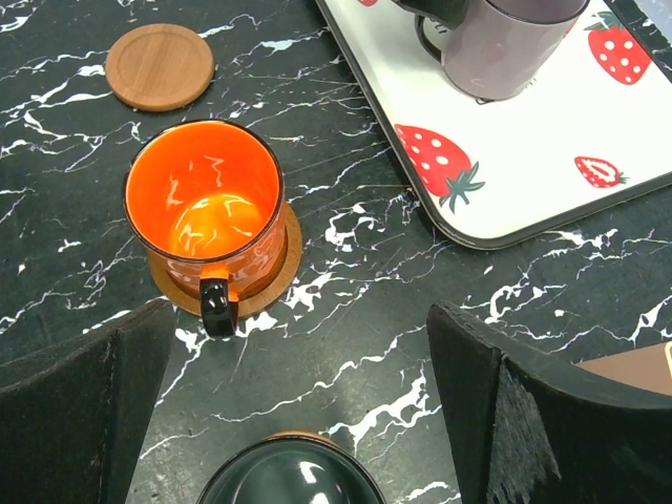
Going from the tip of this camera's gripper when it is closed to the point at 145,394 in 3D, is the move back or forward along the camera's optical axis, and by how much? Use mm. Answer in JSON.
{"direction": "back", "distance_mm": 26}

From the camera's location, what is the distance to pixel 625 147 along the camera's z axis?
0.391 m

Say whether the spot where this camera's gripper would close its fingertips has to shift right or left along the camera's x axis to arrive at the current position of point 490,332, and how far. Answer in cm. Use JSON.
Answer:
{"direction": "right", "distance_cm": 5.1}

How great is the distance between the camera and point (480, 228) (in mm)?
351

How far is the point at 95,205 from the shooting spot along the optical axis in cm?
33.7

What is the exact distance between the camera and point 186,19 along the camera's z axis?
0.408 metres

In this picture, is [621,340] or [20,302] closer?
[20,302]

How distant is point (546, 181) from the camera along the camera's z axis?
0.373 meters

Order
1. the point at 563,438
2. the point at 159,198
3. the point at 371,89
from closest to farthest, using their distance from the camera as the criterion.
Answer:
the point at 563,438 → the point at 159,198 → the point at 371,89

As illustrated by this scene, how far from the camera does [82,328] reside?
0.304 m

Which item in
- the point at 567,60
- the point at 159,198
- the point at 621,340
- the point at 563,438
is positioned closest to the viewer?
the point at 563,438

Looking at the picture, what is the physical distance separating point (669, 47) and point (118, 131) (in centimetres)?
51.6

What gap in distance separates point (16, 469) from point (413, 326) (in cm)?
27.7

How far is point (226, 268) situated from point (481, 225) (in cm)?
20.4

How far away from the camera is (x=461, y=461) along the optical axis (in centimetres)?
11.6

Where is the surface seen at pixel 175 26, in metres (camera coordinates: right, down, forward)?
(-0.141, -0.198, 0.395)

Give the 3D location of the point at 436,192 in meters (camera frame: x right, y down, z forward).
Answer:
(0.078, -0.046, 0.359)

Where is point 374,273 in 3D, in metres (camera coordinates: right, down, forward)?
(0.028, 0.016, 0.337)

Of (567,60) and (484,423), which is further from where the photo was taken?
(567,60)

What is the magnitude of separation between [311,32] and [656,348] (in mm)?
361

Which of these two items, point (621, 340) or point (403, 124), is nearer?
point (621, 340)

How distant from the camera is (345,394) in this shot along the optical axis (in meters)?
0.304

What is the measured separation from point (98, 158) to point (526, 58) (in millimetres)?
340

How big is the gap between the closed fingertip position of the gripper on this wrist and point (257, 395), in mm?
173

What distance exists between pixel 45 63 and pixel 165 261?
264mm

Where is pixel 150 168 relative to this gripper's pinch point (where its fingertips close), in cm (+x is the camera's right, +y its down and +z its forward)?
(-9.4, -6.7, 10.9)

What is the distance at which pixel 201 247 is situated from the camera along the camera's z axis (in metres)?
0.318
